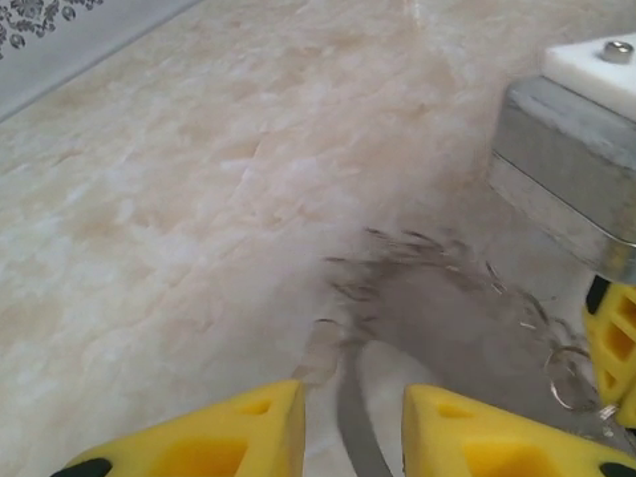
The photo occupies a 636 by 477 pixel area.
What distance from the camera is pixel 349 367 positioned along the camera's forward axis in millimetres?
293

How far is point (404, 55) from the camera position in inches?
18.40

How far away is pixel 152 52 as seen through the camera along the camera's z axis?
0.556 meters

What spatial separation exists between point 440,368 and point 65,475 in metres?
0.241

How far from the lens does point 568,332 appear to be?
0.278 m

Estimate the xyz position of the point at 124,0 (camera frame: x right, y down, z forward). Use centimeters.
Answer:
(-21.9, -26.9, 59.0)

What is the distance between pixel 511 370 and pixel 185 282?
0.694 feet

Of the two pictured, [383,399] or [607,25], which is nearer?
[383,399]

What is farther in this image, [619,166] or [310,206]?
[310,206]

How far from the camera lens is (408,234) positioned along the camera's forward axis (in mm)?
341

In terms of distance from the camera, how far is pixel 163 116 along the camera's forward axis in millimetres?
479

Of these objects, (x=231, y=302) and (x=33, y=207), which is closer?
(x=231, y=302)

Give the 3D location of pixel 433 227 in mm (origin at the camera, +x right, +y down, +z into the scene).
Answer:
(76, -7, 341)

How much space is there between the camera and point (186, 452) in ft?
0.246

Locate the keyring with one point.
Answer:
(356, 425)

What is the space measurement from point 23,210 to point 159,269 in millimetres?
154

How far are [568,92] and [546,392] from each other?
213 mm

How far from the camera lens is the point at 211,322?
331 mm
